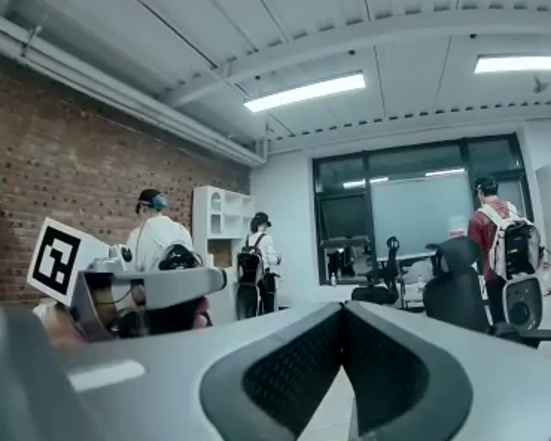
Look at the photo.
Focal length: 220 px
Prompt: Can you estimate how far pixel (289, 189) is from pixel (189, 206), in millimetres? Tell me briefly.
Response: Pixel (189, 206) and pixel (289, 189) sit about 1588 millimetres from each other.

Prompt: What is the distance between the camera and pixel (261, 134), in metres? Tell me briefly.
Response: Pixel (261, 134) lies at roughly 3.575 metres from the camera.

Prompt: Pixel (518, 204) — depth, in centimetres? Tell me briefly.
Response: In camera coordinates, pixel (518, 204) has a depth of 207.7 centimetres.

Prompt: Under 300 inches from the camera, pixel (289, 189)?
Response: Yes.

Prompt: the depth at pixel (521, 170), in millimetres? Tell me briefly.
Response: Pixel (521, 170) lies at roughly 1995 millimetres from the camera.

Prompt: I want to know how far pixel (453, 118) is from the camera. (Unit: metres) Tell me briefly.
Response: The distance from the camera to pixel (453, 118) is 2.306 metres.

